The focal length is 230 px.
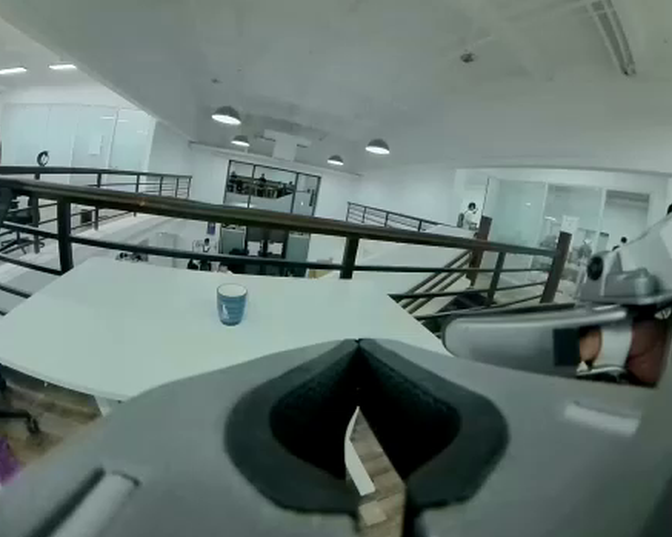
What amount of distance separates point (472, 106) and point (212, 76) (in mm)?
5150

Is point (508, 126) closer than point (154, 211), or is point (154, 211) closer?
point (154, 211)

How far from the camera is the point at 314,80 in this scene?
3711mm

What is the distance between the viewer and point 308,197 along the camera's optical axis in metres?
6.987

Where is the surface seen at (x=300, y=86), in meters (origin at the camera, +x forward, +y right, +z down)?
(3.989, -0.831, -3.783)

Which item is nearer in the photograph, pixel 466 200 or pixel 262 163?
pixel 466 200

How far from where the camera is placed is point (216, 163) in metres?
6.088

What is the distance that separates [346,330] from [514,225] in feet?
18.684

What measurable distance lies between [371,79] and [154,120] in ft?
14.341

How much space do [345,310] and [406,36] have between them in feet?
12.226

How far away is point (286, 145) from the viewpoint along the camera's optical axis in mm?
6124

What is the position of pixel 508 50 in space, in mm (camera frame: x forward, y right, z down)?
(1749, 2270, -2840)

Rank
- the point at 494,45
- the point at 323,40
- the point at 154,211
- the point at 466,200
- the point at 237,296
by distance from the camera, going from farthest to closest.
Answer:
the point at 466,200, the point at 323,40, the point at 494,45, the point at 154,211, the point at 237,296

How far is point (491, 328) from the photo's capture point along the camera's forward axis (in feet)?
0.324

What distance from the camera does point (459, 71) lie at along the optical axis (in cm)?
256.7

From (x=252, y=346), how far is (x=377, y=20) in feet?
12.404

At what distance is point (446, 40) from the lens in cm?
204.4

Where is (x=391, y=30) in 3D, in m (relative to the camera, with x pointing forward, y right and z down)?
(2.118, 0.699, -3.239)

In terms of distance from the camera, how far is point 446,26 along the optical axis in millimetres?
1803

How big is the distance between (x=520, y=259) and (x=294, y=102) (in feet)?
21.056

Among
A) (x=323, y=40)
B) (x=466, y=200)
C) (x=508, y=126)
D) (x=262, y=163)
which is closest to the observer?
(x=323, y=40)

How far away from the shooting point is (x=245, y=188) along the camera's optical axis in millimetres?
6579

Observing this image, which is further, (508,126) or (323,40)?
(508,126)
